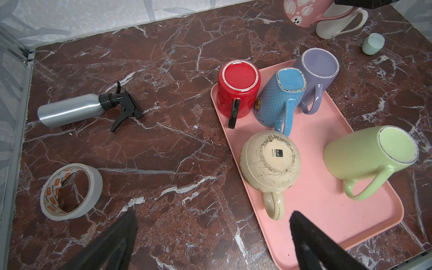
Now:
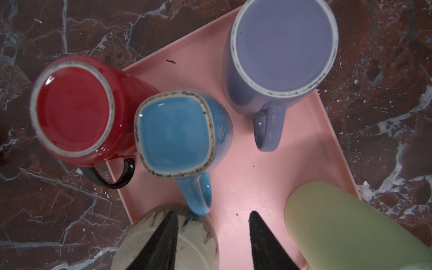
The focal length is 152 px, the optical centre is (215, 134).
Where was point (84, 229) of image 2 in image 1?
[193, 163]
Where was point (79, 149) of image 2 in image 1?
[242, 88]
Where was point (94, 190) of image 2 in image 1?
[204, 138]
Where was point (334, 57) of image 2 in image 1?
[338, 68]
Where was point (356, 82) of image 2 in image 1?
[346, 96]
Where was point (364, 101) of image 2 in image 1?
[352, 105]
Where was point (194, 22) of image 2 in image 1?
[264, 65]
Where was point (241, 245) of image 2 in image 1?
[300, 176]
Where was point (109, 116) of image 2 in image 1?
[256, 78]
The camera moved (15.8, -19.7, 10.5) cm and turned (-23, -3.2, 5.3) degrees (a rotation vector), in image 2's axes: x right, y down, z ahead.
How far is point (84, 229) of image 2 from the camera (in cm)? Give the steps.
Same point in image 1: (193, 163)
Lens distortion: small, but non-square pixels can throw off triangulation
Estimated depth ~ 21.5 cm
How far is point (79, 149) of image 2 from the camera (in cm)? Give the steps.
Same point in image 1: (242, 88)
Lens distortion: small
With the camera's turn undone = (242, 88) rotated by (23, 3.2, -5.3) degrees = (250, 2)
Parallax in x = 250 - 79 = 171 px
Pixels from centre = 250 - 215 = 35 px
Depth = (focal length * move right - pixels from centre * move ahead) / parallax = (152 * 15.8 - 35 * 10.5) / 171 = (2401.6 - 367.5) / 171 = 2034.1 / 171 = 11.9 cm
